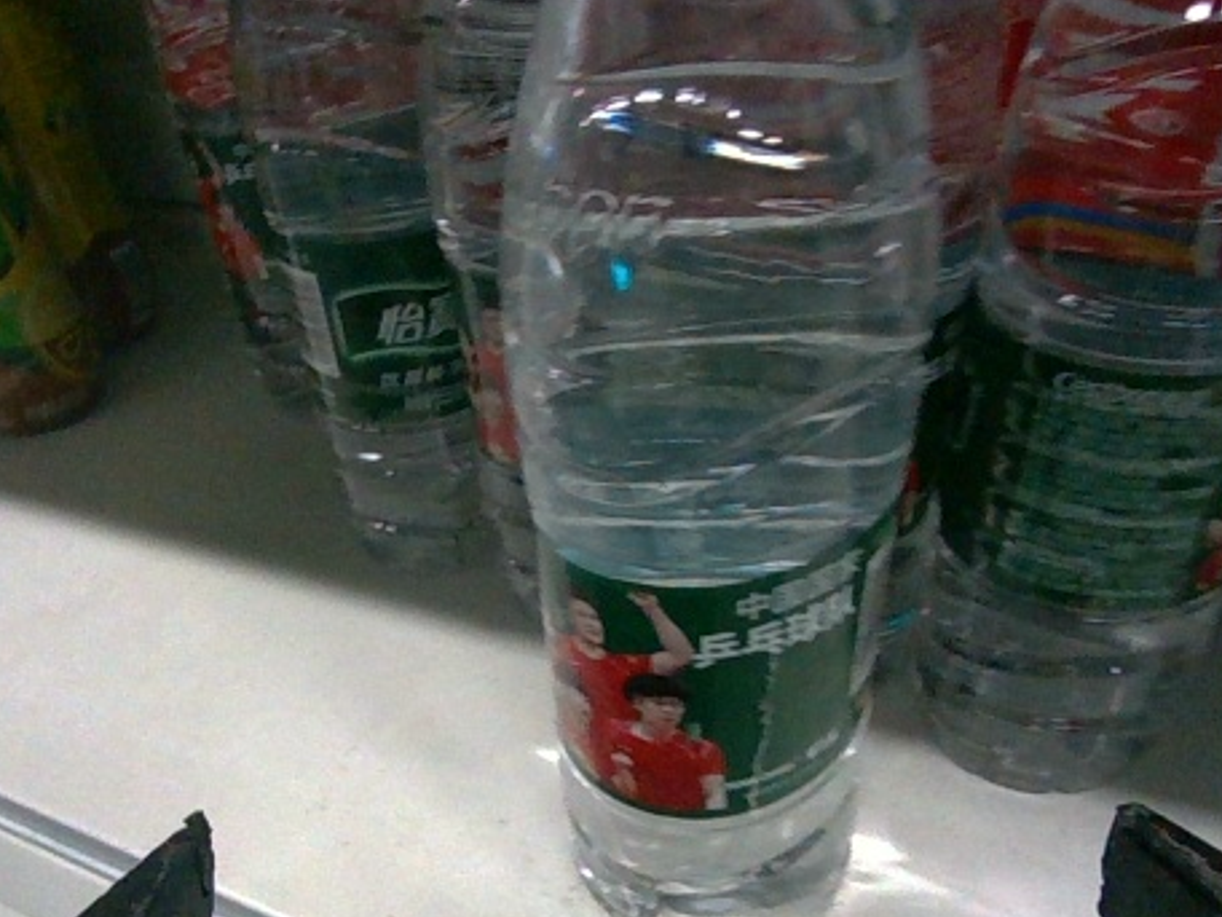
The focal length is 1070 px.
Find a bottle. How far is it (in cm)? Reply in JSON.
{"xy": [719, 215], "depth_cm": 13.5}
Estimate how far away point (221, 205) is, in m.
0.38
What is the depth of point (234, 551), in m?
0.38
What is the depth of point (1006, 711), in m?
0.25
